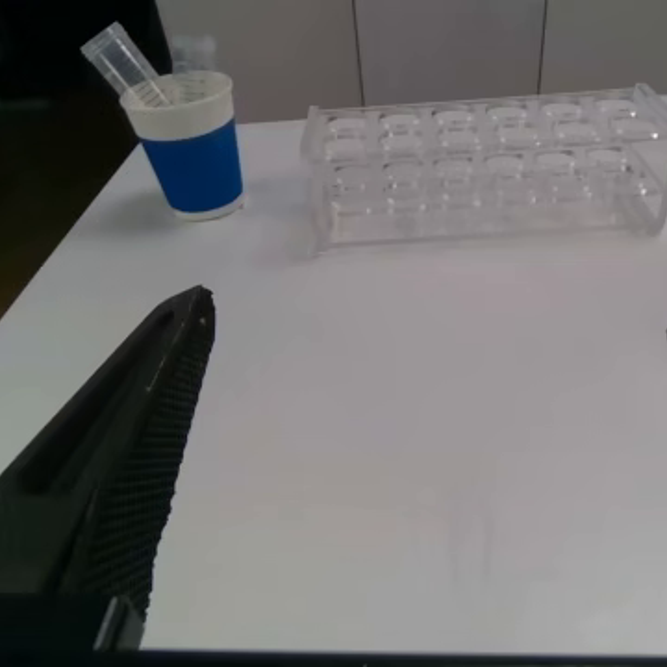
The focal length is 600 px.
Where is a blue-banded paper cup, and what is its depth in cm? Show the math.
Pixel: (184, 130)
Endpoints: (174, 80), (190, 218)
Span in pixels = √((190 − 174)² + (218 − 80)²) = 139 px
Physical span ≈ 10.2 cm
Depth = focal length × physical span / span in pixels = 600 × 10.2 / 139 = 44.0 cm
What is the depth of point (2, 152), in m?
2.545
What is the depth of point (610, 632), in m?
0.212
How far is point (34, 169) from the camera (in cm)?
241.3
